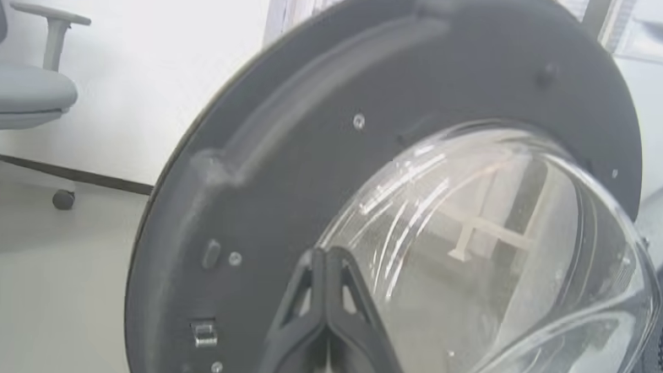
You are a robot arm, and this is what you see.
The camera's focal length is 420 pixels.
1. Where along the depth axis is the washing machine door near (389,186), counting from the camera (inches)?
about 8.1in
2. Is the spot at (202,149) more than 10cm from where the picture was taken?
yes
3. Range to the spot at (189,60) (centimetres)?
about 131.1cm
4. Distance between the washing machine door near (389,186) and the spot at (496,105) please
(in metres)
about 0.081m
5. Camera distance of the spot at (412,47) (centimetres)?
about 19.6cm
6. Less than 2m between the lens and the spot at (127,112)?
yes
